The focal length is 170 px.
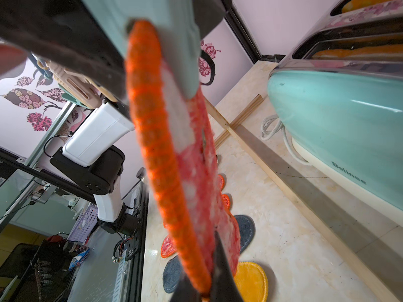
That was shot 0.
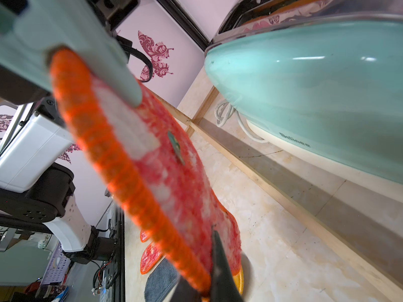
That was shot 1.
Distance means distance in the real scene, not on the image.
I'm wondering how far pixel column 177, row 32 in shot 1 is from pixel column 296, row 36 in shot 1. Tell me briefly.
28.4 inches or so.

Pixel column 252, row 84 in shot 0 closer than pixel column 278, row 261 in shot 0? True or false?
false

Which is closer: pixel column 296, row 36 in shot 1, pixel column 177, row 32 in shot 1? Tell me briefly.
Pretty sure it's pixel column 296, row 36 in shot 1.

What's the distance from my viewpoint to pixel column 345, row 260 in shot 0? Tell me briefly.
Roughly 8.7 inches from the viewpoint.

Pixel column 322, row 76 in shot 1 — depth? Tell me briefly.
About 4.0 inches from the camera.

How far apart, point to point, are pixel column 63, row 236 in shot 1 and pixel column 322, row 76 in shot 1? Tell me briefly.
Estimated: 22.7 inches.

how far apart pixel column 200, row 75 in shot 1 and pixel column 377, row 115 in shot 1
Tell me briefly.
Around 25.6 inches.

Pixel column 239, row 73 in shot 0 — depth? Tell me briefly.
That's 30.3 inches.

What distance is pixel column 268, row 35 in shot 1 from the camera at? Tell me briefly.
That's 4.7 inches.

